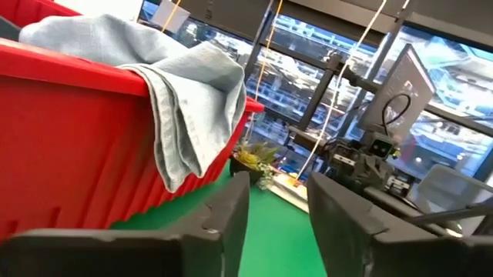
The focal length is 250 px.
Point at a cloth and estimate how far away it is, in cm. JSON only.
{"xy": [194, 118], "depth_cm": 25.8}
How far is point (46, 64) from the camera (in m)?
0.146
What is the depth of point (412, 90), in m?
1.159
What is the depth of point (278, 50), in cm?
358.5
